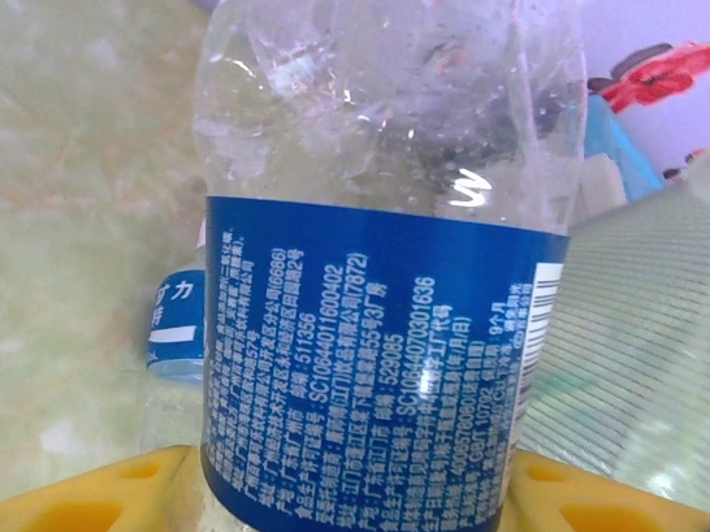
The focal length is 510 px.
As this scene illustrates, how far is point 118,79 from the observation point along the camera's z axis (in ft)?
0.997

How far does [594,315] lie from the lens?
182 mm

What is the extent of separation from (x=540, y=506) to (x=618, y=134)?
48.2 cm

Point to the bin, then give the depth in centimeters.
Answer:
[653,350], 15.6 centimeters

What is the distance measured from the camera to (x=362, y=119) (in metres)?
0.068

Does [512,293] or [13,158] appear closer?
[512,293]

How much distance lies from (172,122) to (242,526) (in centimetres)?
30.6

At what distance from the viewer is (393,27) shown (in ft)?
0.228

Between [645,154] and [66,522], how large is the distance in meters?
0.679

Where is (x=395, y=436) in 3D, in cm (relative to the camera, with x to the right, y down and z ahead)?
(0.5, 2.0, 6.0)

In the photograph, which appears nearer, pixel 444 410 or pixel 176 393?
pixel 444 410

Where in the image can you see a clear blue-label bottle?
[380, 362]

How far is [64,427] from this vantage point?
22.7 centimetres

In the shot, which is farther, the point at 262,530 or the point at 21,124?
the point at 21,124

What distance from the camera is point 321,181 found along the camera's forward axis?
2.54 inches

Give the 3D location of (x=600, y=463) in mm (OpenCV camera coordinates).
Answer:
(75, 61, 156)

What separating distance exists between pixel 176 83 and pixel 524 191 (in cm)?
32.2

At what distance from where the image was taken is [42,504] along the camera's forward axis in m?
0.067

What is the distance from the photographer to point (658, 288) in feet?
0.551
